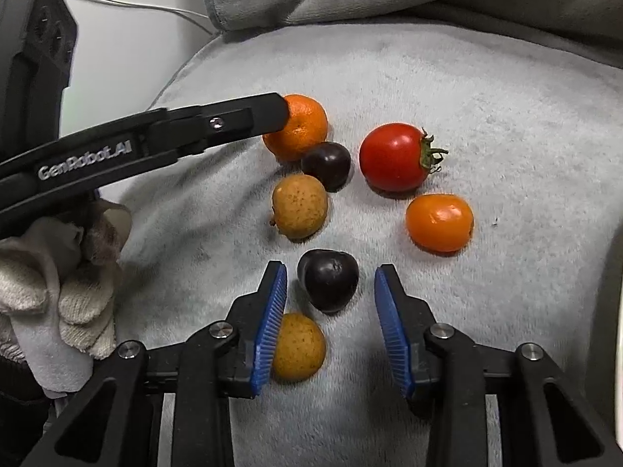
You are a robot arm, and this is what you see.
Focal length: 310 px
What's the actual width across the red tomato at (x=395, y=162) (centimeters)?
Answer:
Close to 3.2 cm.
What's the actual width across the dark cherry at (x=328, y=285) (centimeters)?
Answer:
Close to 2.4 cm.
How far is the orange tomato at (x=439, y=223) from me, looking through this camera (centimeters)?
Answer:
The camera is 11.2 cm from the orange tomato at (x=439, y=223).
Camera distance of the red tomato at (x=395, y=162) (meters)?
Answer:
That's 0.129 m.
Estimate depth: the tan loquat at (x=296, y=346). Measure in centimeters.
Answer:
About 10.2 cm.
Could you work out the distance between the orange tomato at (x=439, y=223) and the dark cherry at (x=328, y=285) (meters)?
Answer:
I get 0.048 m.
